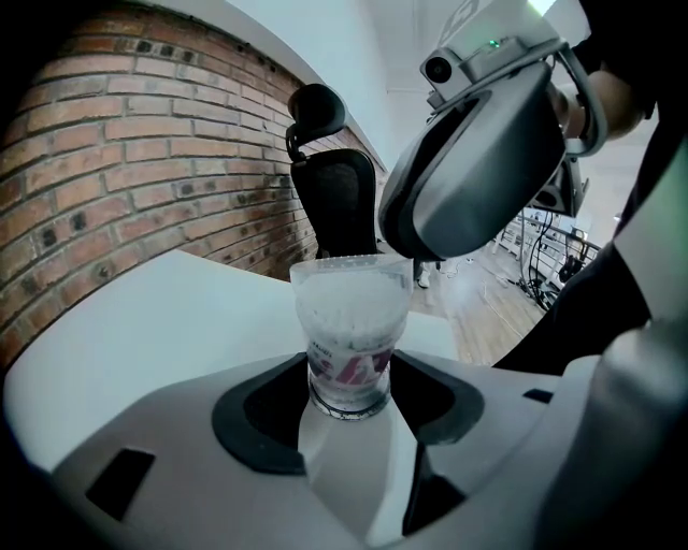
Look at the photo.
the spot at pixel 266,242 camera depth: 66.3 centimetres.
the cotton swab container @ 349,322 camera depth: 7.7 centimetres.
the spot at pixel 235,290 camera depth: 19.5 centimetres.
the spot at pixel 227,219 camera depth: 45.7 centimetres.
